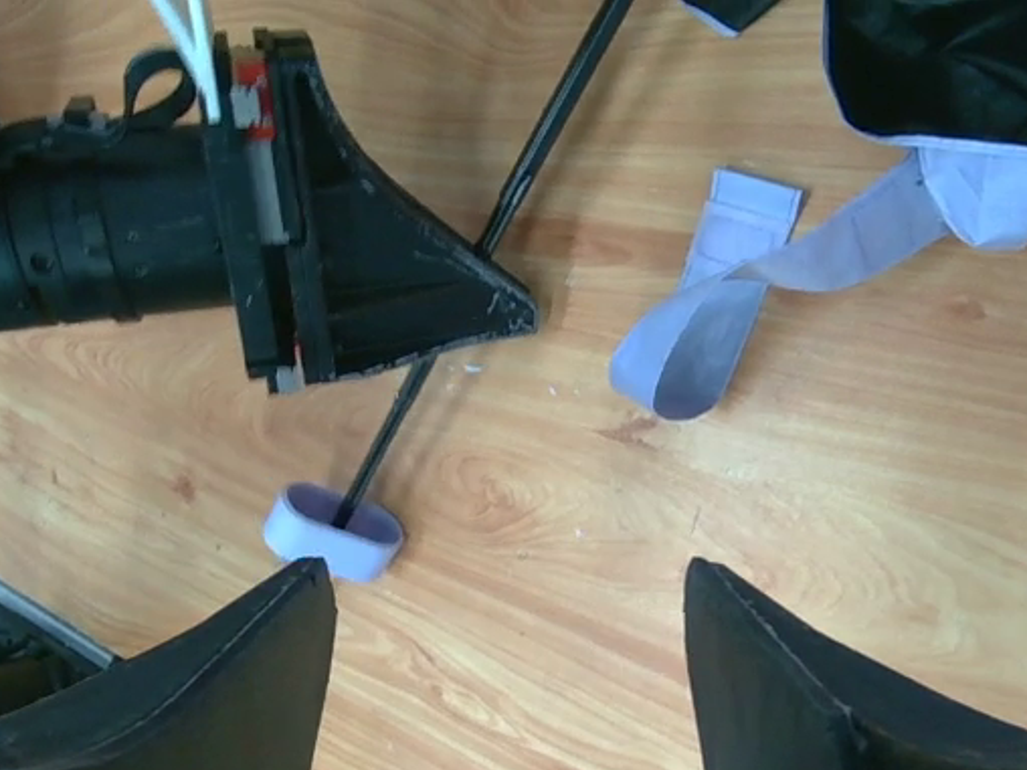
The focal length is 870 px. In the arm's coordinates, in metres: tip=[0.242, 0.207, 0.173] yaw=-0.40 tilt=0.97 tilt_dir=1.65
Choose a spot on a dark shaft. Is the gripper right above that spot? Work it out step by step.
Dark shaft: at (548, 138)
Where the gripper would land: (772, 506)
Offset right in the image ≈ -0.077 m
Offset up in the image ≈ 0.129 m
Image right, in the arm's axes = (cos(yaw), sin(yaw)) = (cos(-0.40), sin(-0.40)) = (0.921, -0.389)
Image up, in the arm's axes = (-sin(yaw), cos(yaw)) = (0.389, 0.921)
Move = offset right × image right + offset up × image up = -0.077 × (0.921, -0.389) + 0.129 × (0.389, 0.921) = (-0.021, 0.149) m
Goal = tip + move = (0.242, 0.207) + (-0.021, 0.149) = (0.221, 0.356) m
Length of the move = √((-0.021)² + 0.149²) = 0.150 m
Lined up (within 0.02 m)? 0.150 ≥ 0.02, so no
